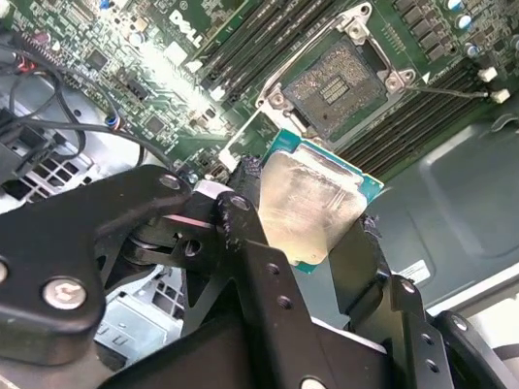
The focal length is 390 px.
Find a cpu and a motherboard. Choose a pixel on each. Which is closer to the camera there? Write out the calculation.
Cpu: at (315, 212), depth ≈ 14.8 cm
Motherboard: at (184, 27), depth ≈ 26.1 cm
Comparison: 14.8 < 26.1
Answer: cpu
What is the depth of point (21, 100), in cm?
29.1
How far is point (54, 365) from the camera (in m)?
0.059
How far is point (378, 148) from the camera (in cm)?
30.8
